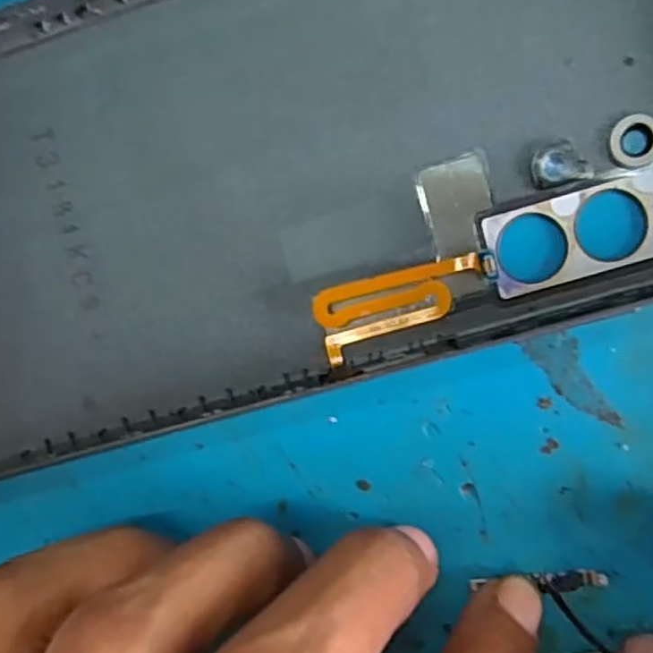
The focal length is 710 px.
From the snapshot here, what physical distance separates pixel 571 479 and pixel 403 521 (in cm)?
3.0

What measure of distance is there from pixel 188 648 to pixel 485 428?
0.061m

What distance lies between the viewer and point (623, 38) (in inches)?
4.50

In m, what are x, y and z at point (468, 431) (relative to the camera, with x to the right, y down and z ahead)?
(0.025, 0.019, 0.123)

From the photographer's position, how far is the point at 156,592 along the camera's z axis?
3.65 inches

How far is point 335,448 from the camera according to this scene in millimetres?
126

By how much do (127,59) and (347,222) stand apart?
47mm

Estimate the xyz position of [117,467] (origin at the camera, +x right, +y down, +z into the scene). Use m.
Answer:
(-0.039, 0.027, 0.132)

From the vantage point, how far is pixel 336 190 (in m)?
0.123

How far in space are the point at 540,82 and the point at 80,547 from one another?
105 mm

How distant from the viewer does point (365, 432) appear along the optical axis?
12.5 centimetres

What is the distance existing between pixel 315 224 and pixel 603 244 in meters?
0.048

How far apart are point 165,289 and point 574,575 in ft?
0.290

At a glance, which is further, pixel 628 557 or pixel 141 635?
pixel 628 557

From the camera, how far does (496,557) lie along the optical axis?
123 millimetres

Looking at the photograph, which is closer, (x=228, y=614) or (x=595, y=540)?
(x=228, y=614)

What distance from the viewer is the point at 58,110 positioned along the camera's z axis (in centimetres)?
12.9

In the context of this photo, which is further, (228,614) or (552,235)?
(552,235)

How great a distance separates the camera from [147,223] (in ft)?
0.420

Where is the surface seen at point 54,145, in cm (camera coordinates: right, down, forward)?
(-4.8, -3.2, 13.0)

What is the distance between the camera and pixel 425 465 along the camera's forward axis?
12.4 cm
